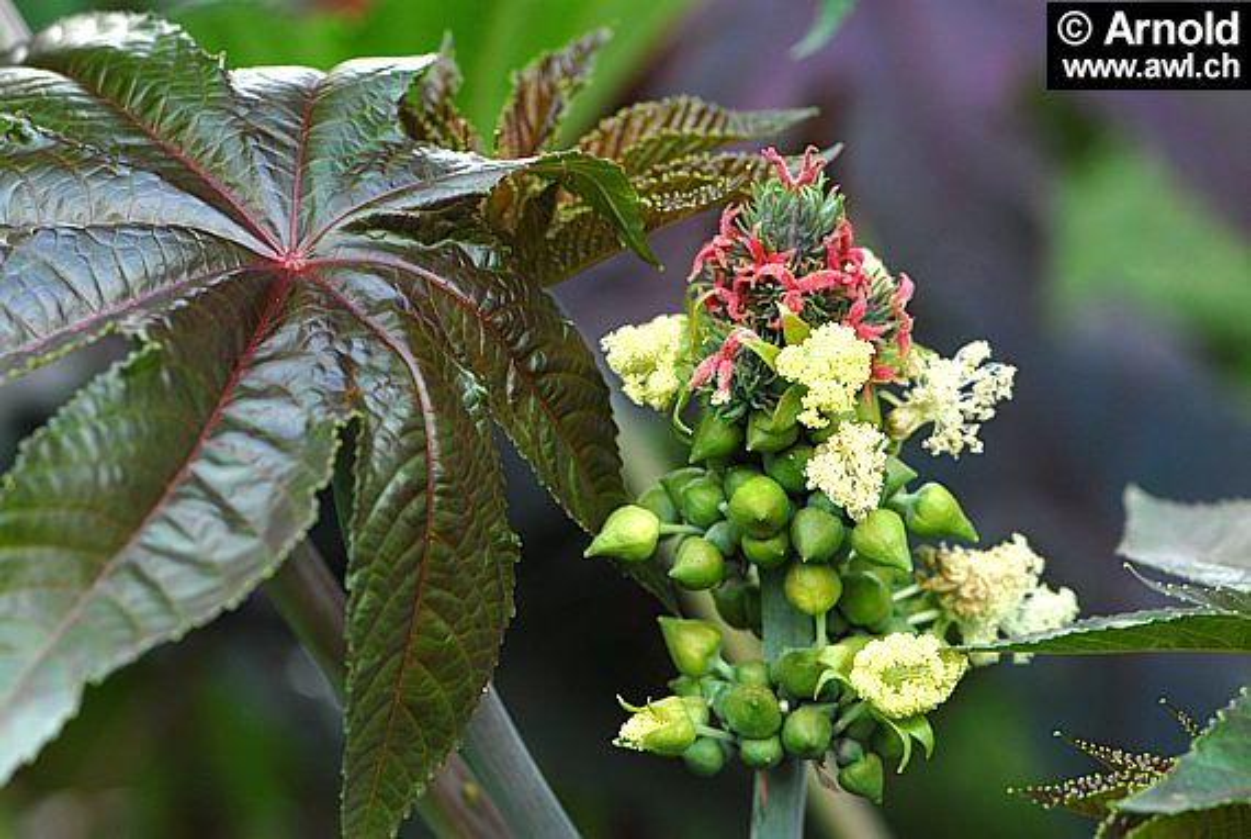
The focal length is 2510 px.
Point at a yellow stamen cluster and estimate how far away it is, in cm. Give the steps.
Position in the image: (953, 398)
Opposite edges: (896, 438), (997, 363)
Size in pixels = √((997 - 896)² + (438 - 363)²) = 126 px
Real size ≈ 1.8 cm
Distance = focal length · real size / size in pixels = 2510 · 1.8 / 126 = 35.9 cm
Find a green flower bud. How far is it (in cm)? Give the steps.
Position in the image: (659, 728)
Opposite edges: (617, 734), (694, 723)
Size in pixels = √((694 - 617)² + (734 - 723)²) = 78 px
Real size ≈ 1.1 cm
Distance = focal length · real size / size in pixels = 2510 · 1.1 / 78 = 35.4 cm
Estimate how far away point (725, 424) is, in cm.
35.5
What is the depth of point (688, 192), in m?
0.377
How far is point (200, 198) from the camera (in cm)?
36.5
